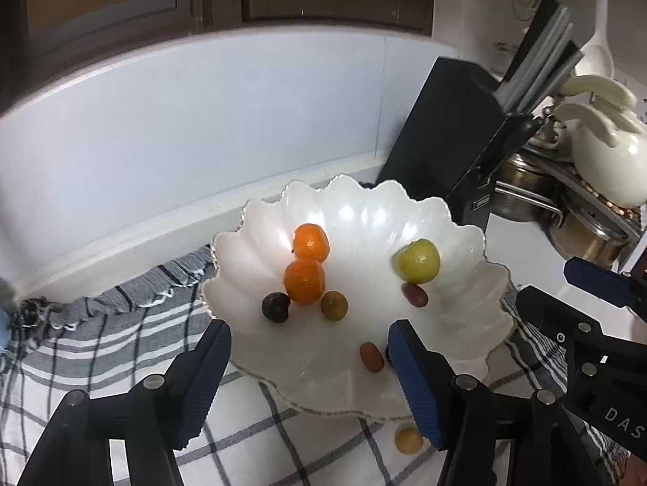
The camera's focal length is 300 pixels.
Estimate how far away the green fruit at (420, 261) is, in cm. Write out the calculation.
True span ≈ 4.9 cm
Edges: (399, 276), (438, 250)
Span in pixels = √((438 − 399)² + (276 − 250)²) = 47 px
Distance = focal length × true span / span in pixels = 300 × 4.9 / 47 = 31.3 cm
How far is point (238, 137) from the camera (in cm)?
32.1
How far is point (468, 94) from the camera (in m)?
0.241
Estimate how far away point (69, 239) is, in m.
0.268
